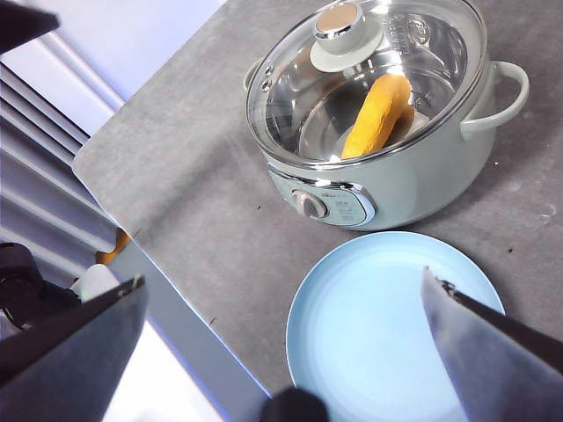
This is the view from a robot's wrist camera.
The z-distance from the camera to point (23,160) is 140 cm.
A straight line from point (46,222) to point (456,324) would be 173 cm long.
Point (456,324) is at a depth of 11 cm.
Seen from the camera, point (519,69) lies at a depth of 33 cm.
Judging by eye, point (46,222) is 153 cm from the camera.
With point (508,344) set to zero depth, point (75,191) sits at 148 cm.
